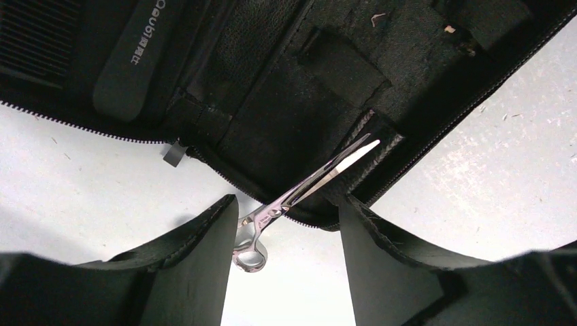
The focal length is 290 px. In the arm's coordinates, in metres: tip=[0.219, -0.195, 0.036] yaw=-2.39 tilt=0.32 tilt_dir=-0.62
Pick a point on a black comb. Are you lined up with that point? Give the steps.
Black comb: pixel (129, 61)
Where the gripper would land: (289, 183)
Offset right in the image ≈ -0.069 m
Offset up in the image ≈ 0.066 m
Image right, in the arm's axes = (cos(yaw), sin(yaw)) = (cos(-2.39), sin(-2.39)) = (-0.731, -0.683)
Image up, in the arm's axes = (-sin(yaw), cos(yaw)) = (0.683, -0.731)
Move = offset right × image right + offset up × image up = -0.069 × (-0.731, -0.683) + 0.066 × (0.683, -0.731) = (0.096, -0.001) m
Target = tip + move = (0.219, -0.195) + (0.096, -0.001) = (0.315, -0.196) m
Length of the move = √(0.096² + (-0.001)²) = 0.096 m
Lined up (within 0.02 m)? 0.096 ≥ 0.02, so no
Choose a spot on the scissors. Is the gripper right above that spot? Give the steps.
Scissors: pixel (287, 200)
Where the gripper would land: (289, 183)
Offset right in the image ≈ -0.001 m
Offset up in the image ≈ -0.010 m
Image right, in the arm's axes = (cos(yaw), sin(yaw)) = (cos(-2.39), sin(-2.39)) = (-0.731, -0.683)
Image up, in the arm's axes = (-sin(yaw), cos(yaw)) = (0.683, -0.731)
Move = offset right × image right + offset up × image up = -0.001 × (-0.731, -0.683) + (-0.010) × (0.683, -0.731) = (-0.006, 0.008) m
Target = tip + move = (0.219, -0.195) + (-0.006, 0.008) = (0.213, -0.187) m
Length of the move = √((-0.006)² + 0.008²) = 0.010 m
Lined up (within 0.02 m)? 0.010 < 0.02, so yes
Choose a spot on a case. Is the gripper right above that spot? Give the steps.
Case: pixel (286, 129)
Where the gripper would land: (289, 183)
Offset right in the image ≈ -0.003 m
Offset up in the image ≈ 0.032 m
Image right, in the arm's axes = (cos(yaw), sin(yaw)) = (cos(-2.39), sin(-2.39)) = (-0.731, -0.683)
Image up, in the arm's axes = (-sin(yaw), cos(yaw)) = (0.683, -0.731)
Move = offset right × image right + offset up × image up = -0.003 × (-0.731, -0.683) + 0.032 × (0.683, -0.731) = (0.024, -0.021) m
Target = tip + move = (0.219, -0.195) + (0.024, -0.021) = (0.243, -0.216) m
Length of the move = √(0.024² + (-0.021)²) = 0.032 m
Lined up (within 0.02 m)? 0.032 ≥ 0.02, so no
